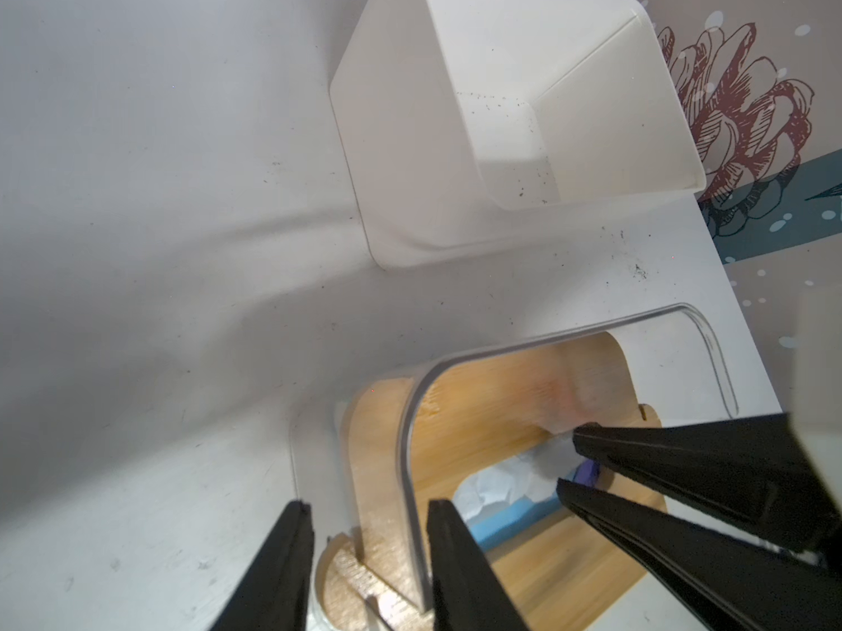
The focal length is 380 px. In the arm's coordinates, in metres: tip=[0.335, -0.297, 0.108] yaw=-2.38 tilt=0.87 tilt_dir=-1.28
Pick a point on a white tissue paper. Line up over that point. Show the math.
White tissue paper: pixel (522, 476)
Going straight down, the gripper lands at: (275, 471)
Error right in the picture ≈ 0.088 m
Error up in the picture ≈ 0.000 m
Picture right, in the arm's axes = (cos(yaw), sin(yaw)) = (cos(-2.38), sin(-2.38)) = (-0.724, -0.690)
Picture up, in the arm's axes = (-sin(yaw), cos(yaw)) = (0.690, -0.724)
Move = error right × picture right + error up × picture up = 0.088 × (-0.724, -0.690) + 0.000 × (0.690, -0.724) = (-0.064, -0.061) m
New position = tip + move = (0.335, -0.297) + (-0.064, -0.061) = (0.271, -0.358) m
Length of the move = √((-0.064)² + (-0.061)²) = 0.088 m
Lined up already (within 0.02 m)? 0.088 ≥ 0.02, so no
